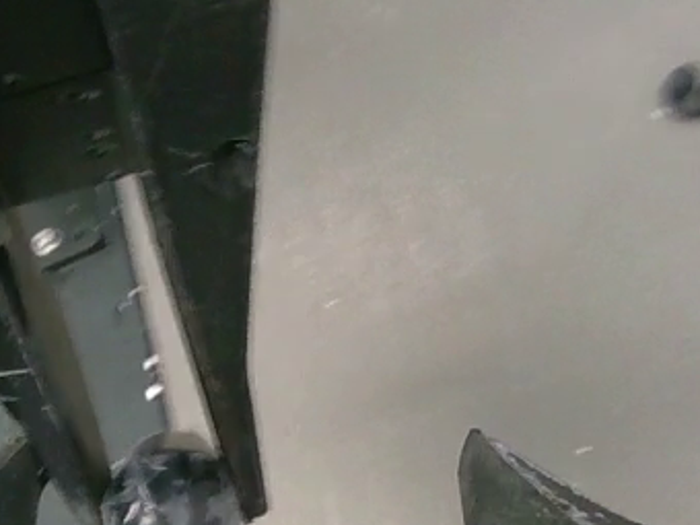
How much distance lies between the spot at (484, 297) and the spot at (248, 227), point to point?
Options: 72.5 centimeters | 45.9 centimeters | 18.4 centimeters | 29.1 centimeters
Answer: 29.1 centimeters
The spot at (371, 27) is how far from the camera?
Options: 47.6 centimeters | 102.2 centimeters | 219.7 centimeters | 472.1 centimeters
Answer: 47.6 centimeters
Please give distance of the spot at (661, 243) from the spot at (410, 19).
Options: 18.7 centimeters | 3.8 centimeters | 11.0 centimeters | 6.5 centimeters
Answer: 18.7 centimeters
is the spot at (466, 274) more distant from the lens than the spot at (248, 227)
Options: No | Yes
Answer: Yes
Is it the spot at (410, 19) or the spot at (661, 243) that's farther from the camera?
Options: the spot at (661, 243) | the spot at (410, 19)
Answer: the spot at (410, 19)
